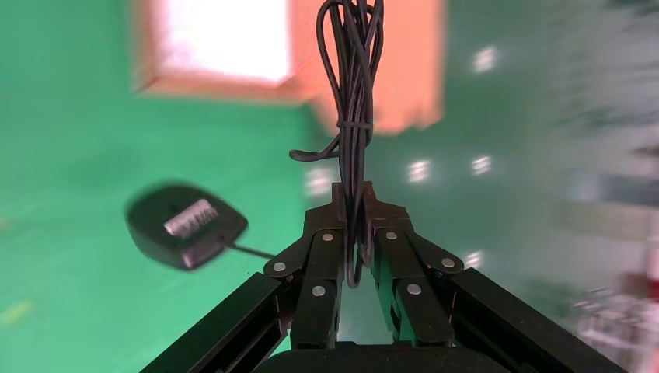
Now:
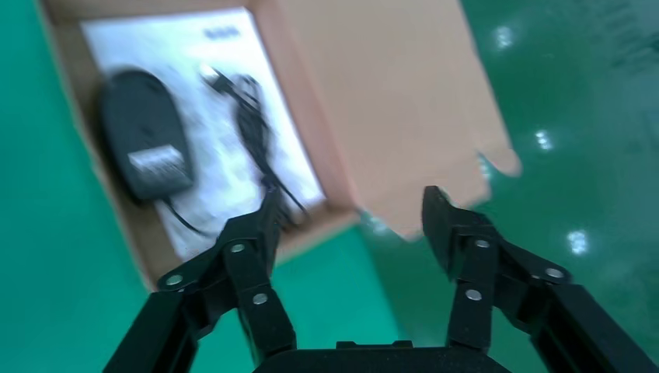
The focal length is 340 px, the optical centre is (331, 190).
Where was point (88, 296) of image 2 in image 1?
[42, 72]
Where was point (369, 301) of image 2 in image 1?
[267, 176]
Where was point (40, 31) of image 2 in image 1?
out of view
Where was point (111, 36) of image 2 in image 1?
out of view
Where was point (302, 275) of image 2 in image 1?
[221, 134]
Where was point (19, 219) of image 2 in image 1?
out of view
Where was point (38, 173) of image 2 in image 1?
out of view
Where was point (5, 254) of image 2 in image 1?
out of view
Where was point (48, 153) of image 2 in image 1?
out of view
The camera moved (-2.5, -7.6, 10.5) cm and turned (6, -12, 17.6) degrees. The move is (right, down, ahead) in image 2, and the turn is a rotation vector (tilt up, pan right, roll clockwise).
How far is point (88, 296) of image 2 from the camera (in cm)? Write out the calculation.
In image 1: (42, 72)
Lens distortion: small
With the camera's turn undone = (42, 72) rotated by (-6, 12, -17.6) degrees = (137, 192)
Disparity in y = 192 - 296 = -104 px
Pixels from centre = 192 - 190 = 2 px
Depth = (focal length × move down - pixels from centre × move ahead) / disparity = (340 × (-7.6) - 2 × 10.5) / (-104) = (-2584 - 21) / (-104) = -2605 / (-104) = 25.0 cm
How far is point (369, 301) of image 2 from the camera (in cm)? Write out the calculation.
In image 1: (267, 176)
Lens distortion: small
With the camera's turn undone = (267, 176) rotated by (-6, 12, -17.6) degrees = (342, 220)
Disparity in y = 220 - 301 = -81 px
Pixels from centre = 220 - 190 = 30 px
Depth = (focal length × move down - pixels from centre × move ahead) / disparity = (340 × (-7.6) - 30 × 10.5) / (-81) = (-2584 - 315) / (-81) = -2899 / (-81) = 35.8 cm
